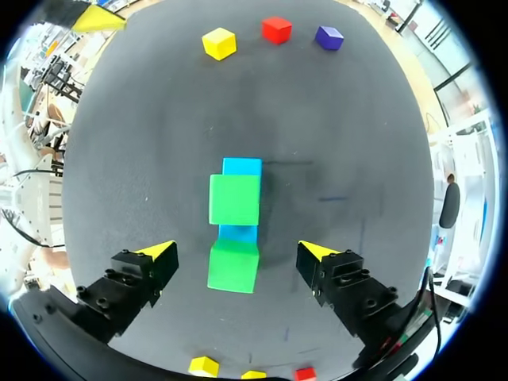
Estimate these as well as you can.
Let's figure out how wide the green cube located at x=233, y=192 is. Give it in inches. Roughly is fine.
1 inch
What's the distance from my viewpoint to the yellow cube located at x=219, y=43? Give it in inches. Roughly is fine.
6 inches
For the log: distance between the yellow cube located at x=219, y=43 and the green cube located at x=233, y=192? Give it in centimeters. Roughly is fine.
17 centimeters
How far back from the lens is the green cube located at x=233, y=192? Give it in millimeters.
99 millimeters
